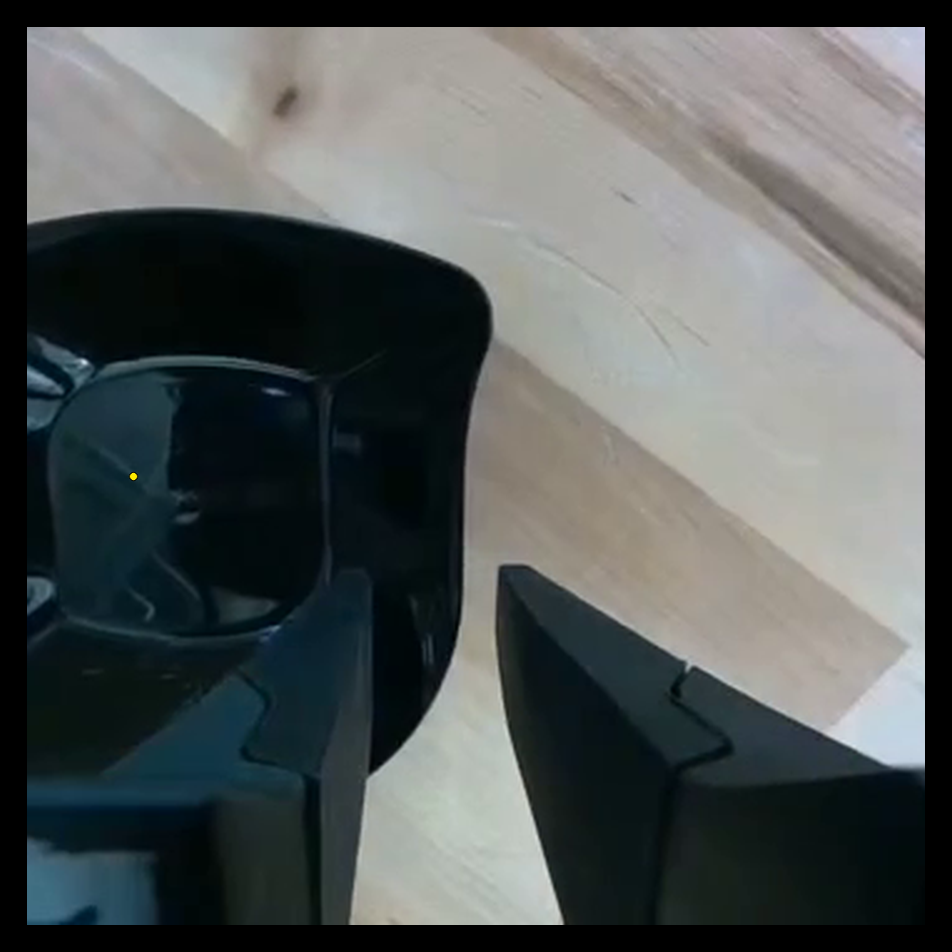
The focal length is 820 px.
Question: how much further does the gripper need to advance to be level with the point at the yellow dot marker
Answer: 0.5 inches

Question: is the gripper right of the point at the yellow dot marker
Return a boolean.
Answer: true

